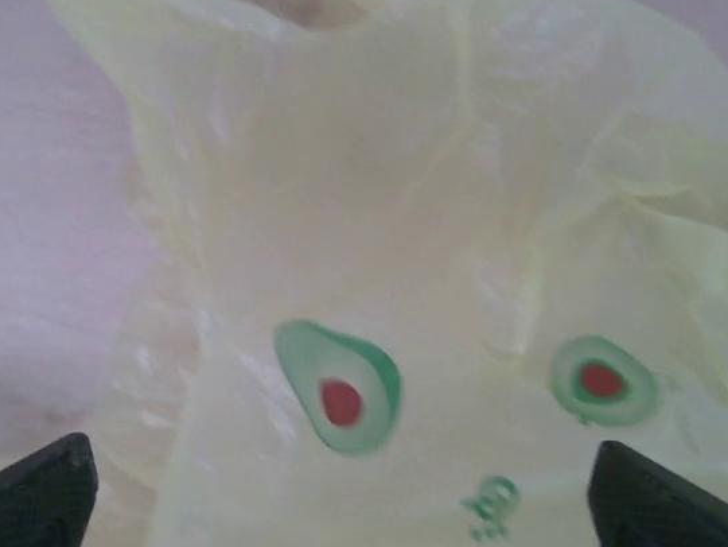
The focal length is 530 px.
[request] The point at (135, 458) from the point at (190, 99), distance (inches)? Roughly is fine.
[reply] 6
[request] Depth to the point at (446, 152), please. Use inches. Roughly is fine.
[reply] 10
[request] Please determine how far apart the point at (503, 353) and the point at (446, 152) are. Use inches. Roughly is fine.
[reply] 4
